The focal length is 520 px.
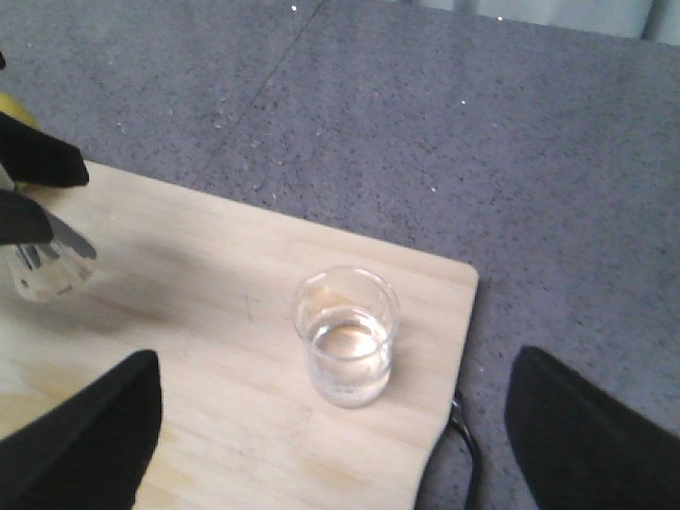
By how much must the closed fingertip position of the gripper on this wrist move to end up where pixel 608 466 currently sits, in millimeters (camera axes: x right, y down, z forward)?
(40, 2, -37)

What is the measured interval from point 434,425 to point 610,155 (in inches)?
10.62

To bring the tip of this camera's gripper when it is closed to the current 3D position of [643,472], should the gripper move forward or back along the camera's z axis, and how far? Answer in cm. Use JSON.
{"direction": "back", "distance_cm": 4.6}

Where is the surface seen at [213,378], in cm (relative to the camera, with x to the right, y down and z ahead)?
(-6.9, 7.1, 27.6)

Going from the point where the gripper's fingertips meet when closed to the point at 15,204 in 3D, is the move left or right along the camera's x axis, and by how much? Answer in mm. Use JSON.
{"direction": "left", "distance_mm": 120}

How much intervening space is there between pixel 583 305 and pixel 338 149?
21.1cm

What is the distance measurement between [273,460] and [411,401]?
7.4cm

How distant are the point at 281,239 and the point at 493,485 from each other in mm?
183

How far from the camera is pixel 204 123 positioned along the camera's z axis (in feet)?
1.43

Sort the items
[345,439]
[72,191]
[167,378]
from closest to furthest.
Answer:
[345,439]
[167,378]
[72,191]

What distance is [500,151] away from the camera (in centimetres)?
41.1

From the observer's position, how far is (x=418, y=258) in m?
0.32

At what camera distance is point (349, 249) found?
329 millimetres

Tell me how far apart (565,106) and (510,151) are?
7.9cm

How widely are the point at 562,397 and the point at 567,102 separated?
0.41 m

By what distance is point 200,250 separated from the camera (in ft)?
1.08

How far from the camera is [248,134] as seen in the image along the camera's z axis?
42.8 centimetres

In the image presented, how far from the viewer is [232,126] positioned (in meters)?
0.43

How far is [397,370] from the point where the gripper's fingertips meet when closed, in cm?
16.7

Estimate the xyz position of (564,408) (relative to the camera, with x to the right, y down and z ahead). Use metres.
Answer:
(0.039, 0.029, 0.093)

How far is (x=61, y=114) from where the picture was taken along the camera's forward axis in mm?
446

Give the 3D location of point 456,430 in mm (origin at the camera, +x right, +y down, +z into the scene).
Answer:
(59, 98, 273)

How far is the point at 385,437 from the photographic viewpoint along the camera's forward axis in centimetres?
25.5

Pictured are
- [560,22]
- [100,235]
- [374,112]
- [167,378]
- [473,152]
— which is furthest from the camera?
[560,22]

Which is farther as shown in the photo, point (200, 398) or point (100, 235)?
point (100, 235)

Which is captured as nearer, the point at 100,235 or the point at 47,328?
the point at 47,328

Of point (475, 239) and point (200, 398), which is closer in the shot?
point (200, 398)
